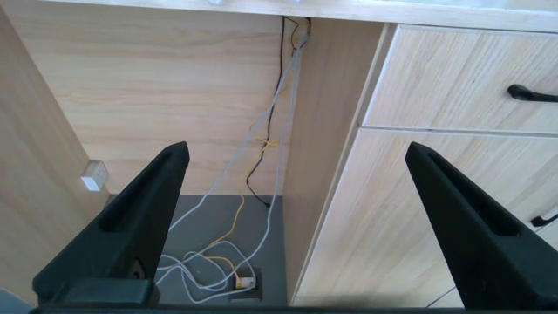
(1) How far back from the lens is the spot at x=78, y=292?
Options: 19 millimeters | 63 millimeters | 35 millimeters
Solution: 63 millimeters
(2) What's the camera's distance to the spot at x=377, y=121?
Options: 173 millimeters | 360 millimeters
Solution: 360 millimeters
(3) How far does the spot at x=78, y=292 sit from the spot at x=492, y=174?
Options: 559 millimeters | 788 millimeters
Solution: 559 millimeters
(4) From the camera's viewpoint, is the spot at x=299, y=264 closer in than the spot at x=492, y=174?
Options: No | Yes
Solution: No
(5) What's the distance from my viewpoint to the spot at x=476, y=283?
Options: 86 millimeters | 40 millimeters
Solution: 86 millimeters
